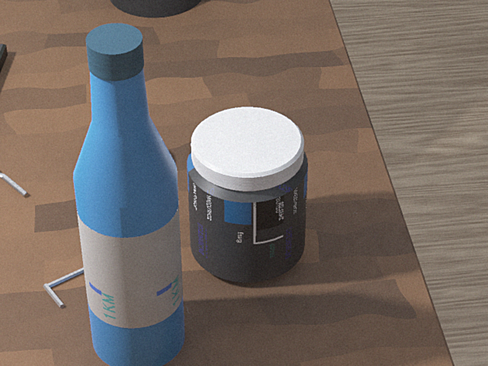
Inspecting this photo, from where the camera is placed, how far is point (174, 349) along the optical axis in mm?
790

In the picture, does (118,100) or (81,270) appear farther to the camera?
(81,270)

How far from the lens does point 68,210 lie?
2.963 ft

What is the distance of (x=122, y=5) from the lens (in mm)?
1104

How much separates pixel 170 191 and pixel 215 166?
83 mm

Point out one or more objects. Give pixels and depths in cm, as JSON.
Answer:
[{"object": "jar", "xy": [247, 194], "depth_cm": 79.2}]

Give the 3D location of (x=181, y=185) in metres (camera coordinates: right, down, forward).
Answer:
(-0.046, 0.002, 0.924)

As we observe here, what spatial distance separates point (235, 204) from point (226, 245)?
0.038 m

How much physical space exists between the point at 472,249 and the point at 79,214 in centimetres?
118.6

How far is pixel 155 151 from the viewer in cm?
69.7

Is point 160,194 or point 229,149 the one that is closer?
point 160,194

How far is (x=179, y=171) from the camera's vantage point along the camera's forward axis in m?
0.937

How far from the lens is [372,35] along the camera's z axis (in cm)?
225.9

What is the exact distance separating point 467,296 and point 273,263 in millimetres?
971

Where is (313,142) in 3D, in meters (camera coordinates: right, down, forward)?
(0.054, -0.032, 0.964)

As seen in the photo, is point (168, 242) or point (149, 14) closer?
point (168, 242)

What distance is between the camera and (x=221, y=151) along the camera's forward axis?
0.800m

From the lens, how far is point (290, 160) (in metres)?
0.793
